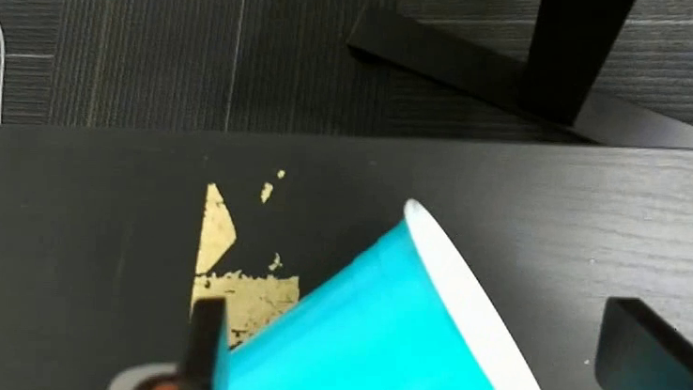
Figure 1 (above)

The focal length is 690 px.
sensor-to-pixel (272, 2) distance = 1173 millimetres
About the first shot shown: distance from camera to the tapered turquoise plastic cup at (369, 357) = 192 millimetres
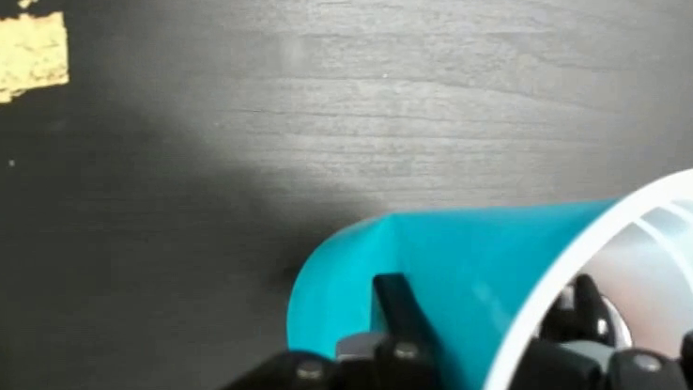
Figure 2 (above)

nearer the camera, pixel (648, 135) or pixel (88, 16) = pixel (88, 16)
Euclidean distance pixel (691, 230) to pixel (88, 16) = 199 millimetres
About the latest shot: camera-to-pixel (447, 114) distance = 275 millimetres
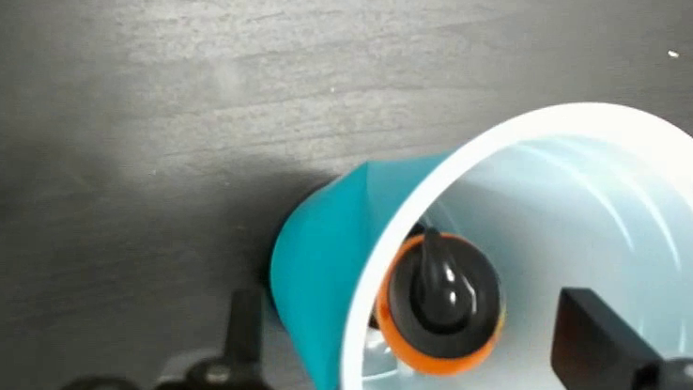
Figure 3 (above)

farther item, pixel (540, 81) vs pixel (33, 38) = pixel (540, 81)
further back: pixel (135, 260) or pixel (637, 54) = pixel (637, 54)
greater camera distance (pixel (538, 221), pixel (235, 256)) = pixel (235, 256)
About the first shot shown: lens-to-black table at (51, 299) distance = 311 millimetres
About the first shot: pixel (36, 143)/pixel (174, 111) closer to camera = pixel (36, 143)
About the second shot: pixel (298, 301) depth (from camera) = 249 millimetres
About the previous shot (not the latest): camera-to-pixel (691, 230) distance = 172 millimetres
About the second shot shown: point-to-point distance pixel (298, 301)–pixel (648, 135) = 160 millimetres
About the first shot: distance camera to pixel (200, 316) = 141 millimetres
